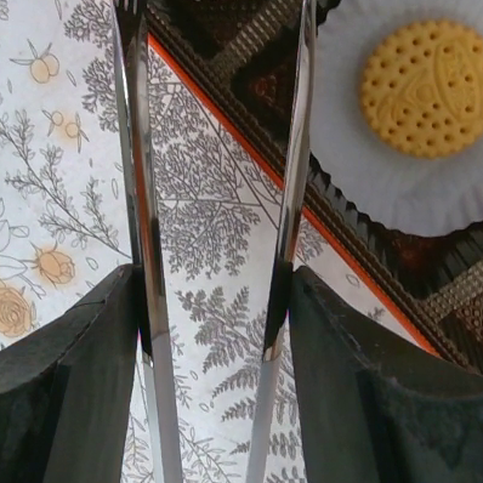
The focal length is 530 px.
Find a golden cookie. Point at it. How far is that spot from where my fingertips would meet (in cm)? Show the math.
Where the fingertips would meet: at (214, 271), depth ≈ 14.9 cm
Golden cookie: at (432, 73), depth ≈ 18.1 cm
Forward = object depth − fingertip depth = 18.1 − 14.9 = 3.2 cm
Right of the fingertips ≈ 7.5 cm
Down from the fingertips ≈ -6.4 cm
Distance = √(forward² + right² + down²) = √(3.2² + 7.5² + (-6.4)²) = 10.4 cm
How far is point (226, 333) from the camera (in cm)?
23.9
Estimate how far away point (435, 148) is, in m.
0.18
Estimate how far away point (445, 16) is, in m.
0.18
